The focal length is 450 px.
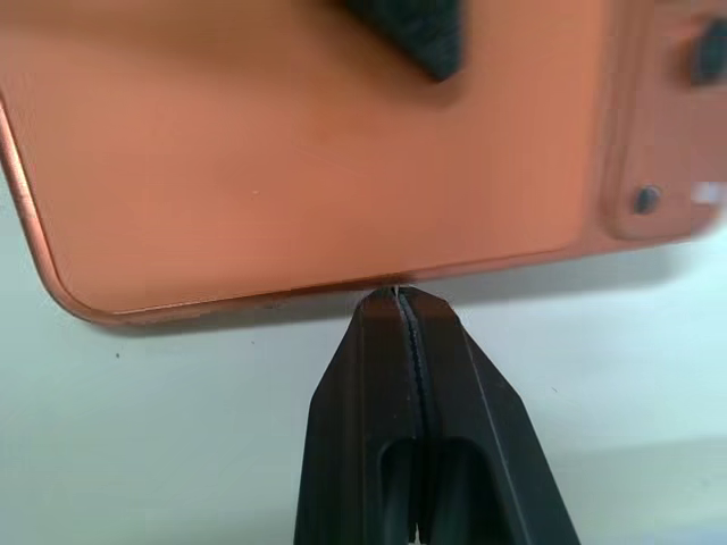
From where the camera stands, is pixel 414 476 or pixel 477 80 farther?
pixel 477 80

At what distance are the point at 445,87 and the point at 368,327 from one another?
2.01 inches

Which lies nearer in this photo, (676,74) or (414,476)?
(414,476)

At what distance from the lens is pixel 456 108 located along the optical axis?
0.297 ft

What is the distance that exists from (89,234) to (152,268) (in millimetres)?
13

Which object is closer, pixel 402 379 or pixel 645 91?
pixel 402 379

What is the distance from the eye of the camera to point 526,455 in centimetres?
5.8

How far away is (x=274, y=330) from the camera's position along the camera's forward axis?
10.5cm

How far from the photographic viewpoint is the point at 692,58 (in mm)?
94

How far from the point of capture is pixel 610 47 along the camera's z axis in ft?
0.302

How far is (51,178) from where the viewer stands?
0.278ft

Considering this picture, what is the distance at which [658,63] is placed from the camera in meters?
0.094

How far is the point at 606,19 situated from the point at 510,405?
0.081 meters

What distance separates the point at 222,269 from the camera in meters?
0.092

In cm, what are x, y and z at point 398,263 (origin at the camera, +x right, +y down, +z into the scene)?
(0.9, -0.2, 9.6)

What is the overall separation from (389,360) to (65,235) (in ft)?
0.220

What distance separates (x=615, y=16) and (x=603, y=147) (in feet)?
0.085

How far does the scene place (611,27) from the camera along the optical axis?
0.091 m

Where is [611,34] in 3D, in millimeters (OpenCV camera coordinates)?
(53, -49, 92)

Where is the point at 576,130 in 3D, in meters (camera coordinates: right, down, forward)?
(0.047, -0.031, 0.096)

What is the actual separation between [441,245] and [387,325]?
1.15 inches
